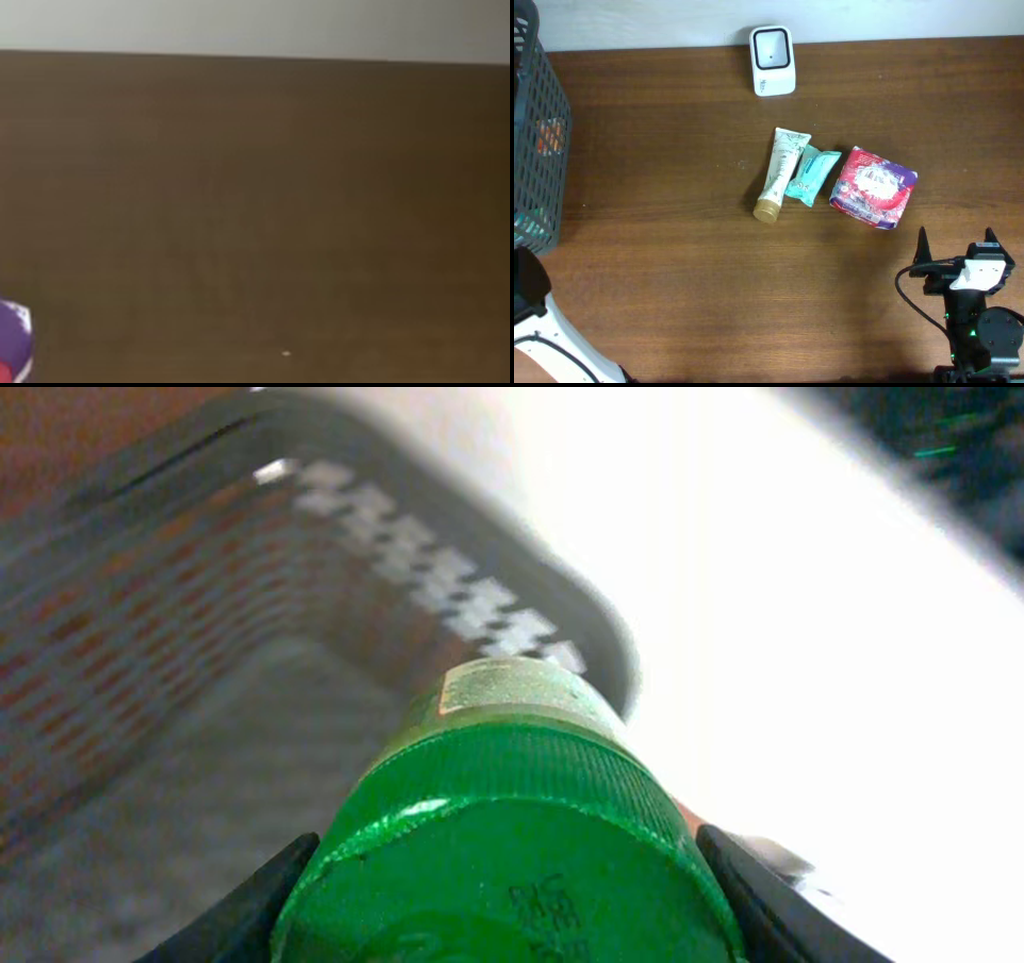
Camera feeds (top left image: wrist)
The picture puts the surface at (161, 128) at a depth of 20.8 inches.
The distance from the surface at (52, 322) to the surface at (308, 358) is 4.6 inches.
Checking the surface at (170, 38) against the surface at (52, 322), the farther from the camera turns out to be the surface at (170, 38).
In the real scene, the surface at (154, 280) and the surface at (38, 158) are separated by 5.1 inches, point to point.
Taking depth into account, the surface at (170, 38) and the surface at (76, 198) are 9.7 inches apart.
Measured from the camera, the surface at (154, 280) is 15.2 inches away.
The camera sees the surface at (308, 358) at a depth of 14.2 inches.
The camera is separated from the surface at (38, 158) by 18.2 inches.
